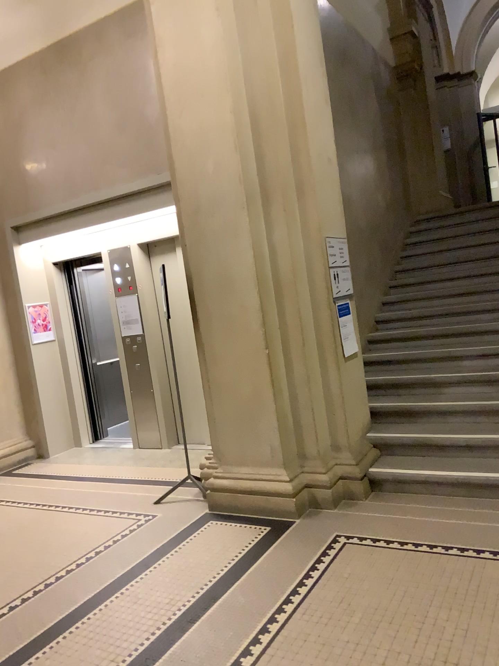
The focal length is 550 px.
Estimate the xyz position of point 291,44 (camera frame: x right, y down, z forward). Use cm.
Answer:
(29, -190, 374)

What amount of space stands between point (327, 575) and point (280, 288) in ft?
5.94

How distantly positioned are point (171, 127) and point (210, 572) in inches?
114

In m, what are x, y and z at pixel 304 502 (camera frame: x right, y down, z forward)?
(0.37, 1.17, 3.68)

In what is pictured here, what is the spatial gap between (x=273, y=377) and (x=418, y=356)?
1.65m

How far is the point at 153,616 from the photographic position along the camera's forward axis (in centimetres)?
270

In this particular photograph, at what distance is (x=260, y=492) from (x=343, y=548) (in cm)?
82

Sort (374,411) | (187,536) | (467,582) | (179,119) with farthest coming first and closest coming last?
(374,411), (179,119), (187,536), (467,582)

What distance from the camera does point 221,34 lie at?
11.7ft

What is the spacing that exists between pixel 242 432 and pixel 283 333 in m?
0.75

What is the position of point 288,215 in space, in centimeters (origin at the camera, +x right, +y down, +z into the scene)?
(28, -75, 380)

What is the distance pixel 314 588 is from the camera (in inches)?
108

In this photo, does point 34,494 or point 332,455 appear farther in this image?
point 34,494

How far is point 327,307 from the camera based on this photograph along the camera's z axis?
385 centimetres

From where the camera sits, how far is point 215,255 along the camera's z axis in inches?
150

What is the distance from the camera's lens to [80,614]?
2.81 metres

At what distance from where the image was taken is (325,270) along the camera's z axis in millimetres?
3852

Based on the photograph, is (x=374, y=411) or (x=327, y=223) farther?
(x=374, y=411)

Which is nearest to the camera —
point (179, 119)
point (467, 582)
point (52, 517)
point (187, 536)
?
point (467, 582)

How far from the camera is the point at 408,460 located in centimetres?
398

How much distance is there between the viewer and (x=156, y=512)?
160 inches

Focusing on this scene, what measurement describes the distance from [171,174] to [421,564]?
292cm

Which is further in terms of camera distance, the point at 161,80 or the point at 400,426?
the point at 400,426
